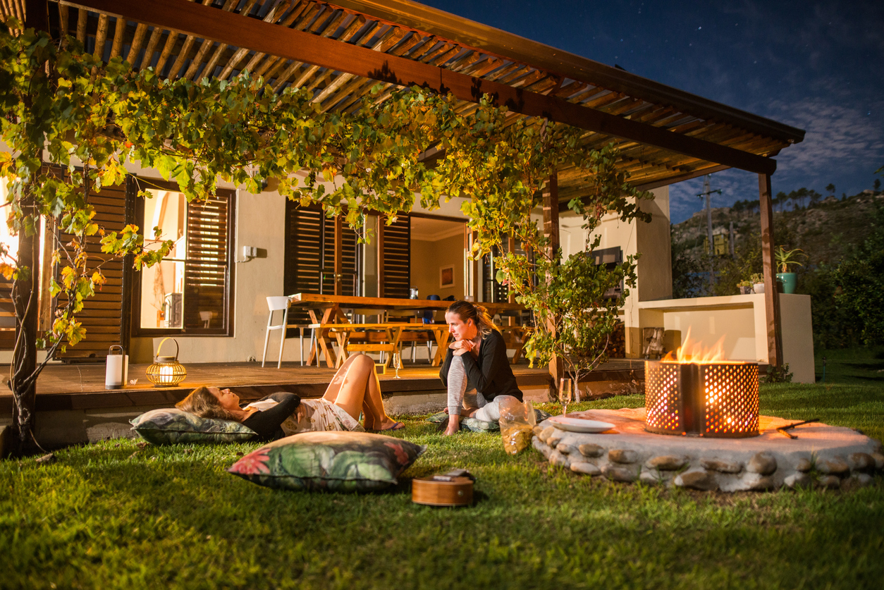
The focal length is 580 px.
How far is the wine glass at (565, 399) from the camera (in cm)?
373.6
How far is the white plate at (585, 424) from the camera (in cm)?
279.3
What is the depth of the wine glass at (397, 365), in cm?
620.5
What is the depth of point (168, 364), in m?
4.266
